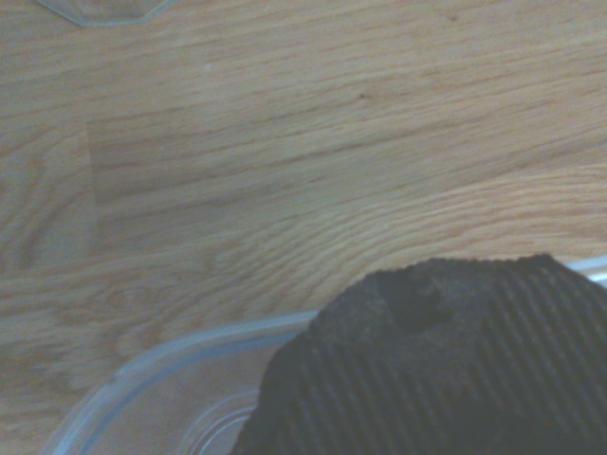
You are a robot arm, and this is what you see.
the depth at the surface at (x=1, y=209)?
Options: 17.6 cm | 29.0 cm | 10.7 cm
17.6 cm
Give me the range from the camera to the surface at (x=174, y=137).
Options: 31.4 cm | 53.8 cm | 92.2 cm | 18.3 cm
18.3 cm
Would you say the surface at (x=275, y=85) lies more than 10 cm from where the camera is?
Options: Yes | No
Yes
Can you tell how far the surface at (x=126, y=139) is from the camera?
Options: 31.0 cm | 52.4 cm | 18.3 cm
18.3 cm
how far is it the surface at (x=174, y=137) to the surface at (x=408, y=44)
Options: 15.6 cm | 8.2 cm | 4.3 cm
8.2 cm
